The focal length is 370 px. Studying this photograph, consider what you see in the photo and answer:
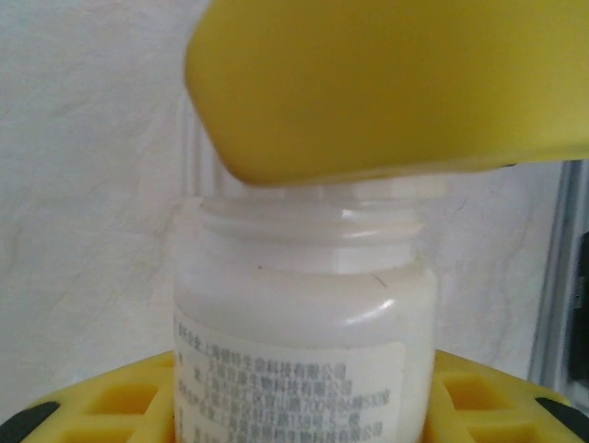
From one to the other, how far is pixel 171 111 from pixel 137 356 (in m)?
0.25

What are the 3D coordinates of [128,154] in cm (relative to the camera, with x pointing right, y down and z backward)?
(-16.1, -6.6, -35.4)

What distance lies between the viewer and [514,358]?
0.35 metres

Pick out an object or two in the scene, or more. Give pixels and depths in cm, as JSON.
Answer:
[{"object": "white bottle", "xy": [306, 316], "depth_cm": 4.8}]

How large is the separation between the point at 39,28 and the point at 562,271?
0.65m

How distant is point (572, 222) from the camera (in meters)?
0.47

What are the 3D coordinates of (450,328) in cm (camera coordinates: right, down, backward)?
(14.9, 10.2, -35.1)

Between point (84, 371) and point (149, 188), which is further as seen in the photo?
point (149, 188)

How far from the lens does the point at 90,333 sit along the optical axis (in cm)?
27.3

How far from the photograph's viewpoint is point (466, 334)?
35.2 cm

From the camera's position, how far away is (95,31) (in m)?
0.42

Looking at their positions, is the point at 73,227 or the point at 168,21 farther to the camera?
the point at 168,21

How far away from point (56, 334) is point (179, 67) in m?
0.31

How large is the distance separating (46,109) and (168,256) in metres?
0.20

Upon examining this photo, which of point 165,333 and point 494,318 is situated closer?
point 165,333

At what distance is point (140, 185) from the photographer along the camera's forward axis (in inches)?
13.45

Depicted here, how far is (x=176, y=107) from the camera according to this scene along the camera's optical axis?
1.297ft

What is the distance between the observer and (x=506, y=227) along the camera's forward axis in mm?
432
